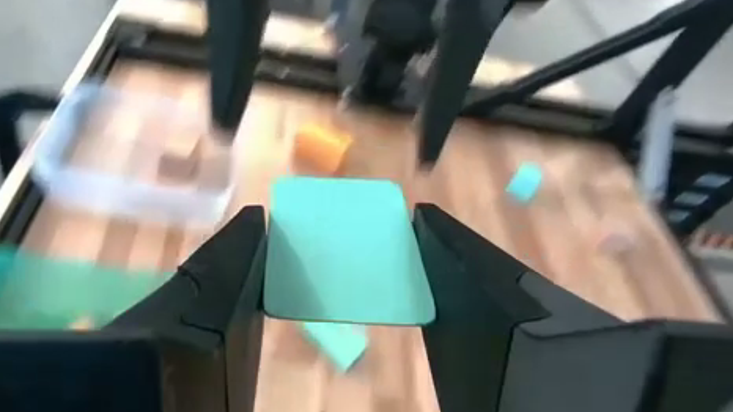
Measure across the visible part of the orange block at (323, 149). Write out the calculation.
Real size ≈ 6.4 cm
Opposite edges: (295, 143), (345, 155)
Size in pixels = √((345 - 295)² + (155 - 143)²) = 51 px
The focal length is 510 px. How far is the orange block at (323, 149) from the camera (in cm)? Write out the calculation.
Depth = focal length · real size / size in pixels = 510 · 6.4 / 51 = 64.0 cm
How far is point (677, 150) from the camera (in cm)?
75.8
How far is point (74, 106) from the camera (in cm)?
53.0
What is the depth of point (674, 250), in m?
0.613
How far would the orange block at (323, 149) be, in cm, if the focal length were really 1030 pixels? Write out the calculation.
Depth = focal length · real size / size in pixels = 1030 · 6.4 / 51 = 129.3 cm
